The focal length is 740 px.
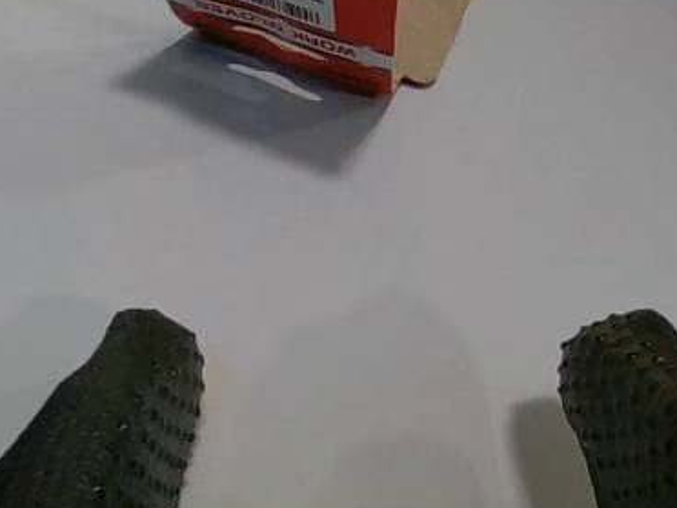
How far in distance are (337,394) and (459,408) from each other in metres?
0.020

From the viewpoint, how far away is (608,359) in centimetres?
8.8

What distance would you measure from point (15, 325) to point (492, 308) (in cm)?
8.0

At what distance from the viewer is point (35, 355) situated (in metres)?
0.108

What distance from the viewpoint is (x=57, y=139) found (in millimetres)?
146

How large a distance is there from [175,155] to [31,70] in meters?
0.041

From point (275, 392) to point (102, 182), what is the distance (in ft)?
0.187

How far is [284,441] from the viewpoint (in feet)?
0.345

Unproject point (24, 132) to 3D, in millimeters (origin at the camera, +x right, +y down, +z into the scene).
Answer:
(-62, -24, 146)

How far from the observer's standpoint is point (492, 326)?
12.9 centimetres

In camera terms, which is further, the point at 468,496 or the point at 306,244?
the point at 306,244

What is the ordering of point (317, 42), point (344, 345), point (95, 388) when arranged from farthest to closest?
1. point (317, 42)
2. point (344, 345)
3. point (95, 388)

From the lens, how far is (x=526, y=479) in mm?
107

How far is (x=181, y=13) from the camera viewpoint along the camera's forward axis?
0.561ft

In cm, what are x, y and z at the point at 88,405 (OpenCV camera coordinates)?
(-2.5, 1.5, 7.1)

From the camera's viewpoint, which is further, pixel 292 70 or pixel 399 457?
pixel 292 70

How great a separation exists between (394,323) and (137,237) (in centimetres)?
4.8

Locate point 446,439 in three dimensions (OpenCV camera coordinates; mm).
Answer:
(16, 28, 110)

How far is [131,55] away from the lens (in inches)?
6.83

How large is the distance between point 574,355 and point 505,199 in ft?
0.206

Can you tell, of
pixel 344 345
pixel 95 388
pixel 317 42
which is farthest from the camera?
pixel 317 42

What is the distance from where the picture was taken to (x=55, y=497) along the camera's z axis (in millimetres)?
61

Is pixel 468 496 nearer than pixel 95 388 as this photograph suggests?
No
